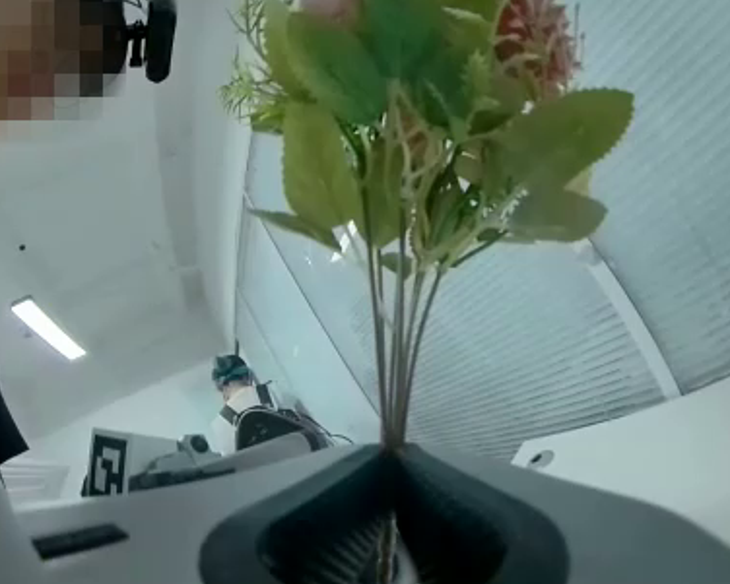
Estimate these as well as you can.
> Compare the depth of the spot at pixel 136,208 and the spot at pixel 579,268; which is closer to the camera?
The spot at pixel 579,268
> Q: distance between the spot at pixel 424,45 and the spot at pixel 146,418 (millimeters)?
4451 mm
> distance from camera to the spot at pixel 311,210 (millimeters)?
110 mm
> Which has more distance from the camera: the spot at pixel 214,323 or the spot at pixel 624,336?
The spot at pixel 214,323
> What is the depth value of the spot at pixel 146,418 (millimeters)?
3101 mm
> The spot at pixel 424,45 is how far from the camera (millimeters)?
85 mm
